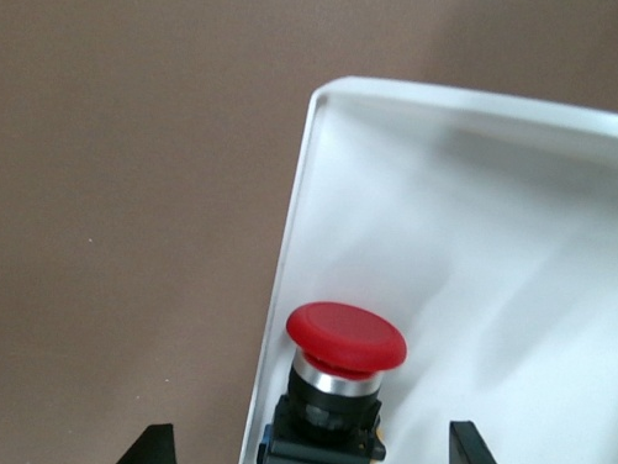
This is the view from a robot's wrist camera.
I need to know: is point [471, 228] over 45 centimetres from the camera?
No.
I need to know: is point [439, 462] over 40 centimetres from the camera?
No.
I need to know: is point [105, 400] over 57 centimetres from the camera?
No.
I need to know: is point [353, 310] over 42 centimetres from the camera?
No.
